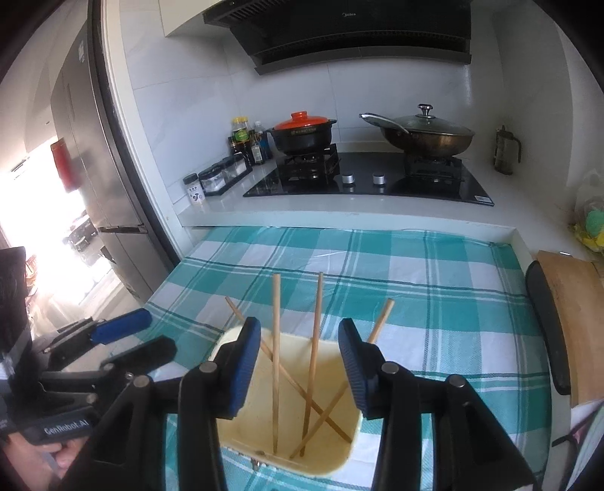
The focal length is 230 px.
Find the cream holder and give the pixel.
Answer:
[338,462]

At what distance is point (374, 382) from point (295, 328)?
1.012ft

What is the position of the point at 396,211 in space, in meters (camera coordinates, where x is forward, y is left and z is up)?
(0.485, -0.223, 0.113)

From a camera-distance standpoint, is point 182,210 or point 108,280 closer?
point 182,210

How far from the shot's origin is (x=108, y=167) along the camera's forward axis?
0.63m

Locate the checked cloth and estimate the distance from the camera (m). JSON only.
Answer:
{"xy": [434, 302], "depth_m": 0.345}

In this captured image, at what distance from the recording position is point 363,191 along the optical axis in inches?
22.65

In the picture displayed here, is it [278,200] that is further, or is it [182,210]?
[182,210]

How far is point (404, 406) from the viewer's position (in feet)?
0.18

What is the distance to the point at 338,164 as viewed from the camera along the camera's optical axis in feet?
2.57

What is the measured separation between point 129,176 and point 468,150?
1.32m

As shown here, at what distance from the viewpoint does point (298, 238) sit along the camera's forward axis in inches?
22.23

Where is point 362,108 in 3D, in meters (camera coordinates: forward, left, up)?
(0.791, -0.269, 0.641)

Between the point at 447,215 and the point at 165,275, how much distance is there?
44.01 inches

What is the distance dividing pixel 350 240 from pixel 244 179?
0.56m

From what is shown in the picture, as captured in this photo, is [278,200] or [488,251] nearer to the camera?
[488,251]

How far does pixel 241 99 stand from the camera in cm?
90.9

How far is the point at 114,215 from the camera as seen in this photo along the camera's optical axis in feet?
2.77

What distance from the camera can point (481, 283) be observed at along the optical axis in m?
0.34
